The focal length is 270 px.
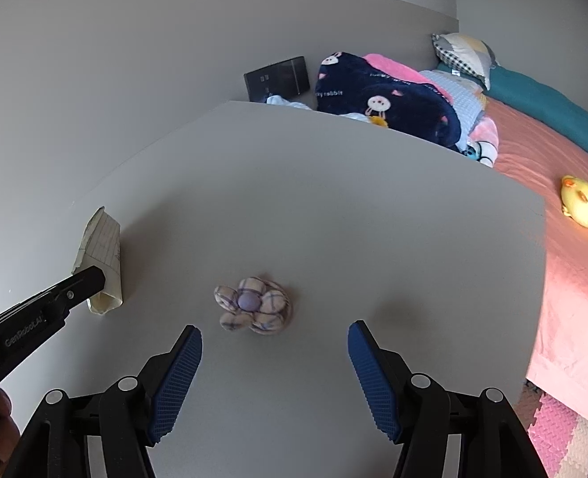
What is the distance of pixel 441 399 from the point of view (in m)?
0.063

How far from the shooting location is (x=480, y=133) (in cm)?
66.7

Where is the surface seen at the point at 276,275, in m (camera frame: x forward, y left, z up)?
(0.173, 0.011, -0.023)

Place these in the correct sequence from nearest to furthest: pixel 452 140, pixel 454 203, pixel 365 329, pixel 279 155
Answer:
pixel 365 329 → pixel 454 203 → pixel 279 155 → pixel 452 140

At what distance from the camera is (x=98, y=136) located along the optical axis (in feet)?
0.958

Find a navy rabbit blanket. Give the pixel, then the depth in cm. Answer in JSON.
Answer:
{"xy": [386, 98], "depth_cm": 43.1}

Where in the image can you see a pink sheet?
(564, 294)

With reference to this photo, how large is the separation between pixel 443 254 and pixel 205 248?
17.2 centimetres

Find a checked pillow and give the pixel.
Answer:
(466, 54)

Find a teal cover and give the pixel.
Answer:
[550,107]

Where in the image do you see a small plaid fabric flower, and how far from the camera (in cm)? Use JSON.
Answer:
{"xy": [253, 305], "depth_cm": 14.5}

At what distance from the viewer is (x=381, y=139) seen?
0.276 m

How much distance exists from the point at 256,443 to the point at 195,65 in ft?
1.571

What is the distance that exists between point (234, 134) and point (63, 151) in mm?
242

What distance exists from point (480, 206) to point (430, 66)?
153.7 centimetres

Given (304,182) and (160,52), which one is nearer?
(304,182)

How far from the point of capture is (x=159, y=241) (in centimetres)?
20.9

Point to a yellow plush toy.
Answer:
(584, 205)

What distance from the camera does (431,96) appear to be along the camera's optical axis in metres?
0.411

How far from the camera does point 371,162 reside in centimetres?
24.8

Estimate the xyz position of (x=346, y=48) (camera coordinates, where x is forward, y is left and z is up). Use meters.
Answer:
(0.615, -0.155, 0.530)

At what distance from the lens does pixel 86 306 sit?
17.0 cm

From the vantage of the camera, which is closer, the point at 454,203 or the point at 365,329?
the point at 365,329
